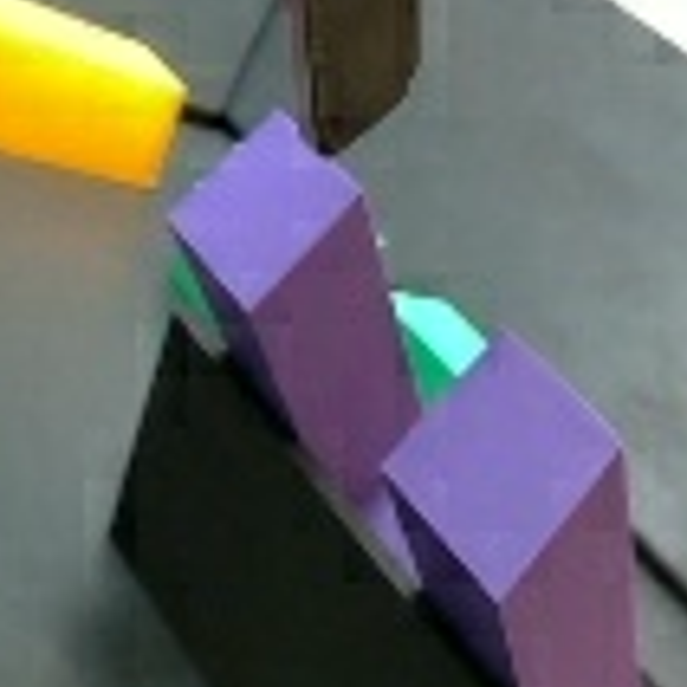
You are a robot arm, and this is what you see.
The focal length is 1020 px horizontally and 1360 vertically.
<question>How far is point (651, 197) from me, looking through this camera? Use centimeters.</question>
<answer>Approximately 50.2 cm.</answer>
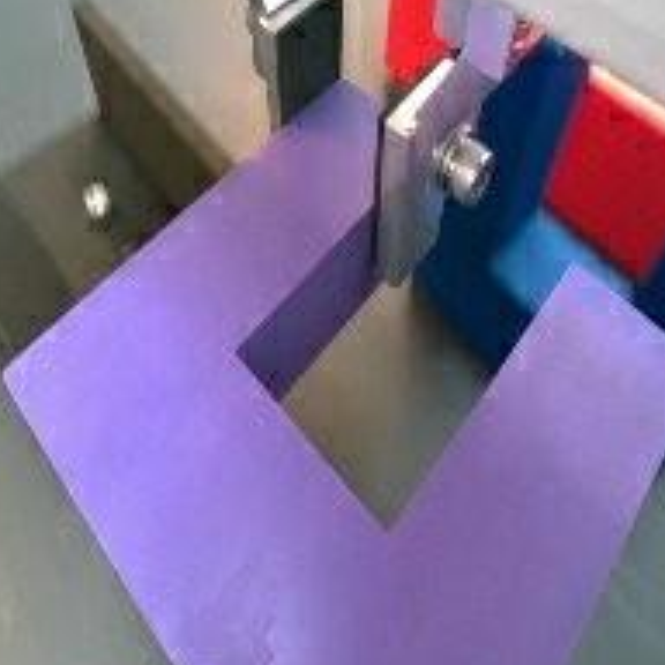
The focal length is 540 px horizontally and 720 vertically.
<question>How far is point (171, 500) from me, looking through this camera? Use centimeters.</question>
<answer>Approximately 10.1 cm.</answer>
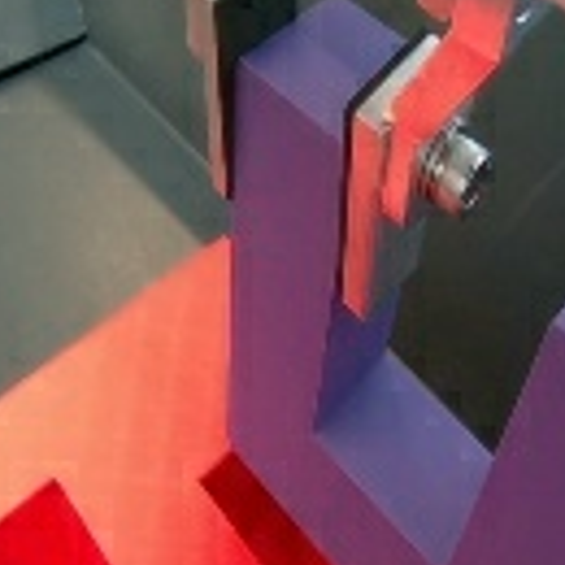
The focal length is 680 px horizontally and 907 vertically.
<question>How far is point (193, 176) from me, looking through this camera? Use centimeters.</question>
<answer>Approximately 38.2 cm.</answer>
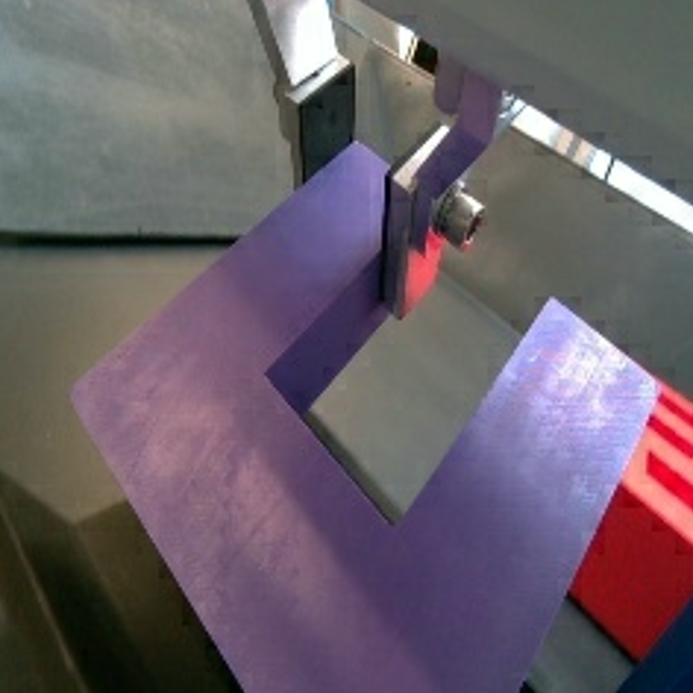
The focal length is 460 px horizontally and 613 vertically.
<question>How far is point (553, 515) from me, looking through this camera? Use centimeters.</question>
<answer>Approximately 12.6 cm.</answer>
